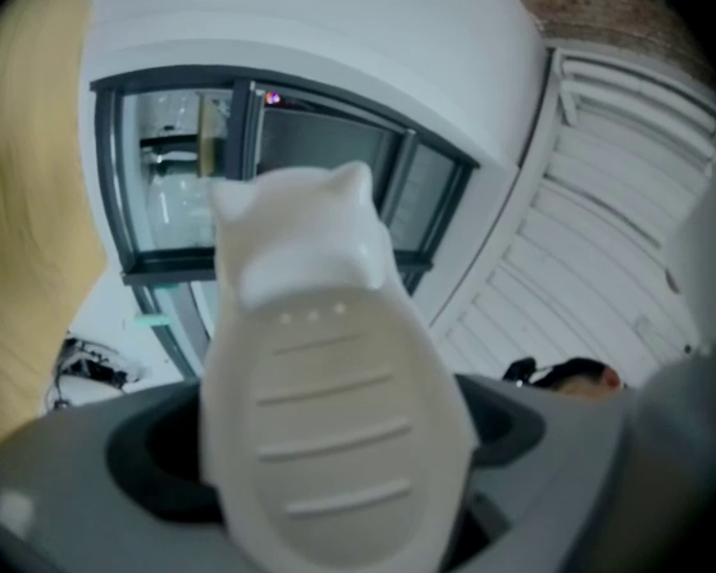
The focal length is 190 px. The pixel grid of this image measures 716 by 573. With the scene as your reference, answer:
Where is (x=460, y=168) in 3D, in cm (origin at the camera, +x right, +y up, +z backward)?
(81.0, 90.5, -128.2)

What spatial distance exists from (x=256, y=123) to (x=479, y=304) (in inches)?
74.48

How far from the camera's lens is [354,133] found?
2.925 ft

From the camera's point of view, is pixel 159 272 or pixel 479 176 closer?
pixel 159 272

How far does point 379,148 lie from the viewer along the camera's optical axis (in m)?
0.973

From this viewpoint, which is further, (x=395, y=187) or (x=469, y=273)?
(x=469, y=273)

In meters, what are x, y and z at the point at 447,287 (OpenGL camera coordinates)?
(0.782, -0.013, -1.622)

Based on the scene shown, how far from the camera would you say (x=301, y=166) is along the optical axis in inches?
36.76

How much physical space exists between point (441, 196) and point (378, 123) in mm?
882

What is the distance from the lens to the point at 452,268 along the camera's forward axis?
1559mm

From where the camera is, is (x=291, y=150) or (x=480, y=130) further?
(x=291, y=150)

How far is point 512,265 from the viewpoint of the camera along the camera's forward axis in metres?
1.271

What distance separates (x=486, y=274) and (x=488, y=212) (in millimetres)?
494

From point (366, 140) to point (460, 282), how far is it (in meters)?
1.284

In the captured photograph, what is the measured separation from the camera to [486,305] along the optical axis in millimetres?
1484

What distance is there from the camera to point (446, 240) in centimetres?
157.1

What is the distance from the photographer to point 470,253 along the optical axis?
1.414 metres

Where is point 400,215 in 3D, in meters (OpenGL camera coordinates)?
(0.323, 0.529, -1.397)

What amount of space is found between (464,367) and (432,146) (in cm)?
186.7

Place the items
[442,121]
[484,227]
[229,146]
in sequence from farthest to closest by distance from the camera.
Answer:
[484,227] > [442,121] > [229,146]

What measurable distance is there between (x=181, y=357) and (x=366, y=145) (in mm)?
2022

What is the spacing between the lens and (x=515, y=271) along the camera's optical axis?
1262mm

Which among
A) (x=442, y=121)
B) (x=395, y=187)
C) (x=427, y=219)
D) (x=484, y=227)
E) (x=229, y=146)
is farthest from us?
(x=427, y=219)
